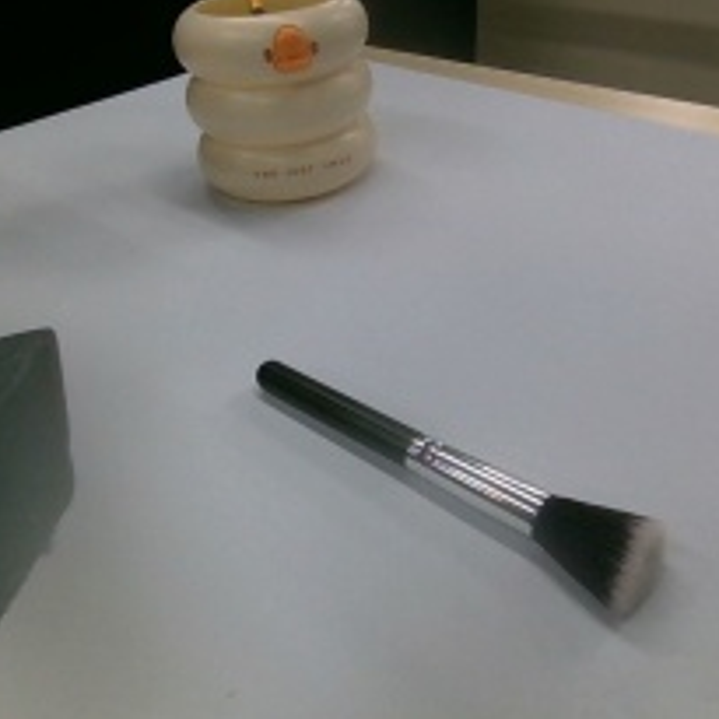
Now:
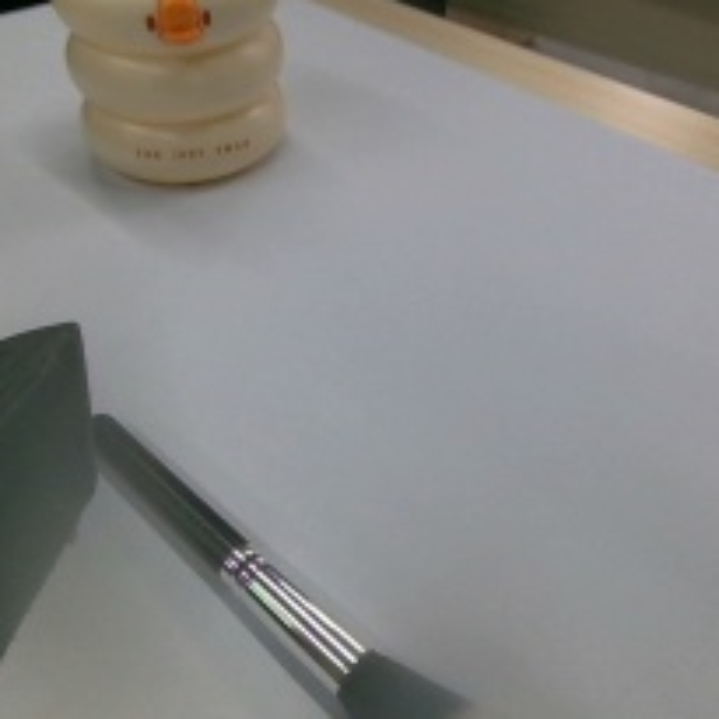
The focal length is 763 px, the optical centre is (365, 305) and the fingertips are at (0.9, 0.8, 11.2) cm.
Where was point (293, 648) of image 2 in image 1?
[481, 504]
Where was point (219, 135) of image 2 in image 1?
[325, 152]
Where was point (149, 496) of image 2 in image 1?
[326, 414]
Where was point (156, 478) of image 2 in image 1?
[332, 400]
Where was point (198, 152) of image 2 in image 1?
[308, 168]
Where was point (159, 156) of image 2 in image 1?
[275, 174]
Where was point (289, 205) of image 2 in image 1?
[391, 208]
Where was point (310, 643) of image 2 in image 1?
[498, 497]
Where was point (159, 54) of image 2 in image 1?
[273, 83]
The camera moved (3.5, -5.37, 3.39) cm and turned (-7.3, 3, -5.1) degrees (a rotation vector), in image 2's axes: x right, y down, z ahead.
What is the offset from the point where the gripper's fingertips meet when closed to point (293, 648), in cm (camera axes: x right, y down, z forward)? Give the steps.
Match in image 1: (481, 504)
Lens distortion: small
With the camera's turn undone = (481, 504) rotated by (7.3, -3, 5.1) degrees = (425, 410)
Parallax in y = 410 − 648 = -238 px
Pixels from centre = 410 − 305 = 105 px
Depth = (focal length × move down − pixels from centre × move ahead) ÷ parallax = (763 × (-5.37) − 105 × 3.39) ÷ (-238) = (-4097.31 − 355.95) ÷ (-238) = -4453.26 ÷ (-238) = 18.7 cm
Right of the camera = (x − centre x) × depth ÷ focal length = (293 − 365) × 18.7 ÷ 763 = -1.8 cm
Down from the camera = (y − centre y) × depth ÷ focal length = (648 − 305) × 18.7 ÷ 763 = 8.4 cm
Offset = (right, down, depth) − fingertips = (-1.8, 8.4, 18.7) − (0.9, 0.8, 11.2) = (-2.7, 7.6, 7.5) cm
Between the fingers? no
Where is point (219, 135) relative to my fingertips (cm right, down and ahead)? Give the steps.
Match in image 1: (325, 152)
Lens distortion: small
With the camera's turn undone = (325, 152) rotated by (7.3, -3, 5.1) degrees = (301, 42)
Parallax in y = 42 − 135 = -93 px
Pixels from centre = 42 − 305 = -263 px
Depth = (focal length × move down − pixels from centre × move ahead) ÷ parallax = (763 × (-5.37) − (-263) × 3.39) ÷ (-93) = (-4097.31 − (-891.57)) ÷ (-93) = -3205.74 ÷ (-93) = 34.5 cm
Right of the camera = (x − centre x) × depth ÷ focal length = (219 − 365) × 34.5 ÷ 763 = -6.6 cm
Down from the camera = (y − centre y) × depth ÷ focal length = (135 − 305) × 34.5 ÷ 763 = -7.7 cm
Offset = (right, down, depth) − fingertips = (-6.6, -7.7, 34.5) − (0.9, 0.8, 11.2) = (-7.5, -8.5, 23.3) cm
Between the fingers? no
